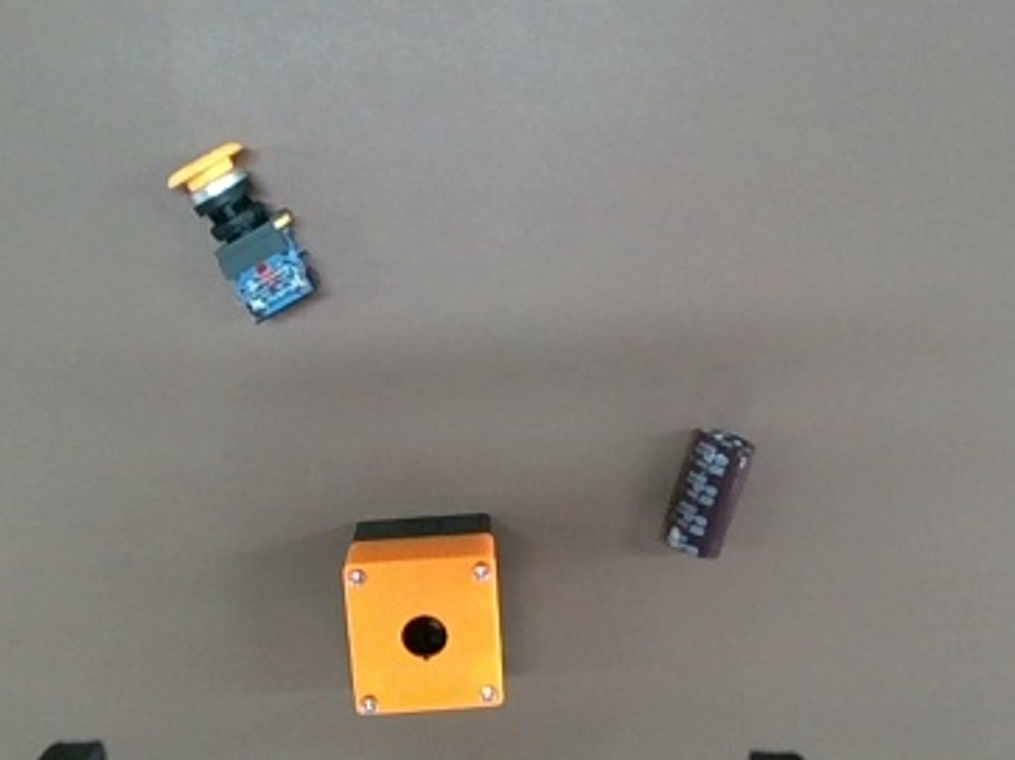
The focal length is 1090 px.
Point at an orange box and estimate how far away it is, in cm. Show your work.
Pixel: (424, 595)
Edges: (417, 521), (428, 711)
Size in pixels = √((428 - 417)² + (711 - 521)²) = 190 px
Actual size ≈ 9.3 cm
Depth = focal length × actual size / size in pixels = 1090 × 9.3 / 190 = 53.4 cm
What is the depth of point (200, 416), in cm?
55.2
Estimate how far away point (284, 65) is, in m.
0.518
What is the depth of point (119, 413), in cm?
55.0
